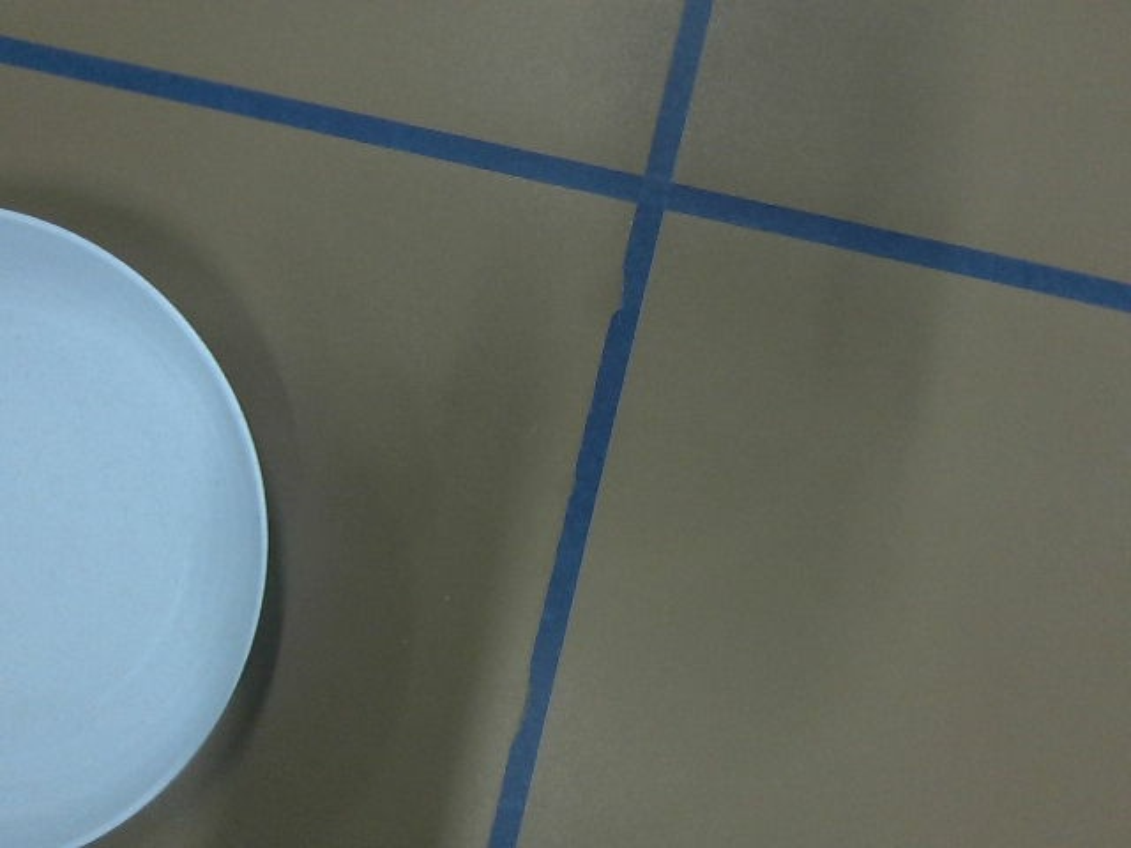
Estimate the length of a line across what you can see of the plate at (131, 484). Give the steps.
Real size ≈ 18.4 cm
Edge pixels: (133, 272), (133, 813)
Apparent size = 813 - 272 = 541 px
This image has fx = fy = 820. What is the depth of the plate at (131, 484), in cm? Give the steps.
Distance from the camera = focal length × real size / apparent size = 820 × 18.4 / 541 = 27.9 cm
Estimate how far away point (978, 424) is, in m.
0.30
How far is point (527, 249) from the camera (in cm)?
29.9
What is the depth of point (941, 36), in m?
0.30
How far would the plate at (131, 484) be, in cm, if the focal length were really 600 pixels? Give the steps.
Distance from the camera = focal length × real size / apparent size = 600 × 18.4 / 541 = 20.4 cm
